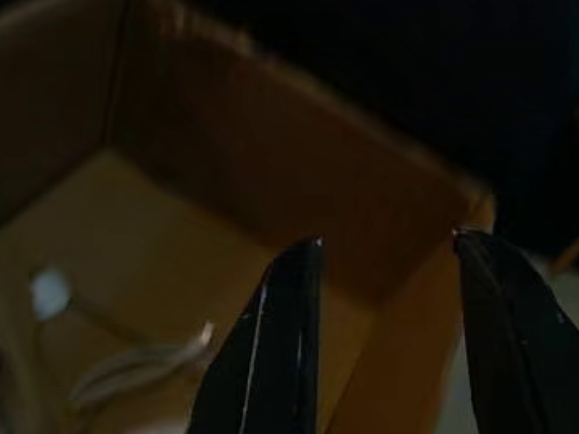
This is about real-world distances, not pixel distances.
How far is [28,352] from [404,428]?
22.1 cm

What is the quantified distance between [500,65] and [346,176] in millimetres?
127

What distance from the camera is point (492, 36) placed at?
40.9cm

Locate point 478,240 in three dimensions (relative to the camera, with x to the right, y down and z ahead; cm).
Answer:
(2.8, 0.3, 9.7)

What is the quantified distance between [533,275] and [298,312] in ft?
0.107

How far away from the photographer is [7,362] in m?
0.392

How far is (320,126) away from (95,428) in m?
0.227

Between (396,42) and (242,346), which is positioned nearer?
(242,346)

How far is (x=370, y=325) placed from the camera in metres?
0.512

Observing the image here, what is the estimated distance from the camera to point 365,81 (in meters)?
0.431

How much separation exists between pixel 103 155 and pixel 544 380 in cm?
50.2

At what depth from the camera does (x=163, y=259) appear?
19.38 inches

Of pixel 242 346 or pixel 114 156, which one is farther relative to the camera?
pixel 114 156

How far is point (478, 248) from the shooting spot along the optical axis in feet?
0.311

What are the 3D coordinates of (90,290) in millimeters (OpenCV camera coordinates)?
(-133, 48, 457)

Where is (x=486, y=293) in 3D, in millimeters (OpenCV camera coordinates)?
(27, 10, 89)

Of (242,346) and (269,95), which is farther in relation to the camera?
(269,95)

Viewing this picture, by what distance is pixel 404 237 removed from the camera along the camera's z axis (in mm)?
462

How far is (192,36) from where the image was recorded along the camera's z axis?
1.414ft

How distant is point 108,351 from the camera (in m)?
0.433

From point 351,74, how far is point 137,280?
0.681 ft
